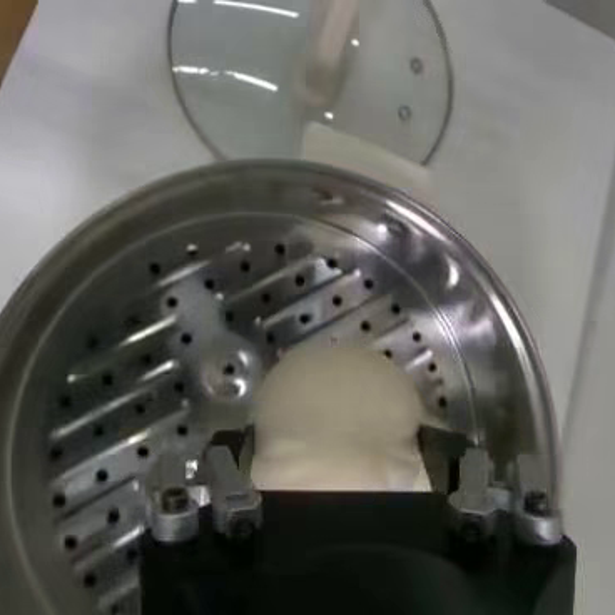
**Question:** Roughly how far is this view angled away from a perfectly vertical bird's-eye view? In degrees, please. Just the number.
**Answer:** 16

